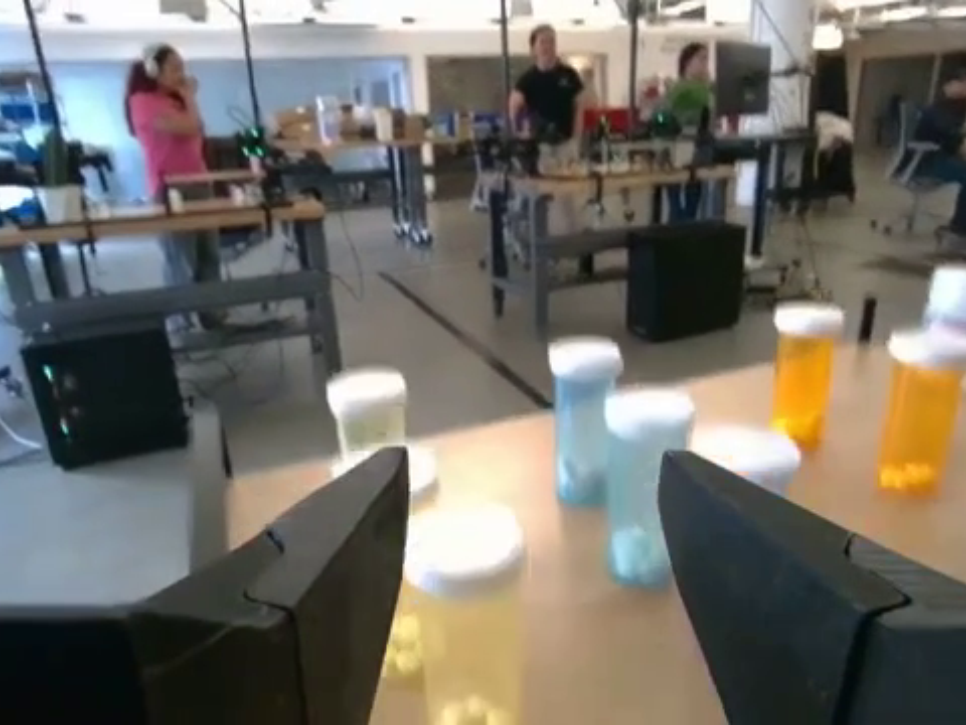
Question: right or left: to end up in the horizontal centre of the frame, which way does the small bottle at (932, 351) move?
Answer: left

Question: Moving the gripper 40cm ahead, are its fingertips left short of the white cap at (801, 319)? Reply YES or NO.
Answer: NO

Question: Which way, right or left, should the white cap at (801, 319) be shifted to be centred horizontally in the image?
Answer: left

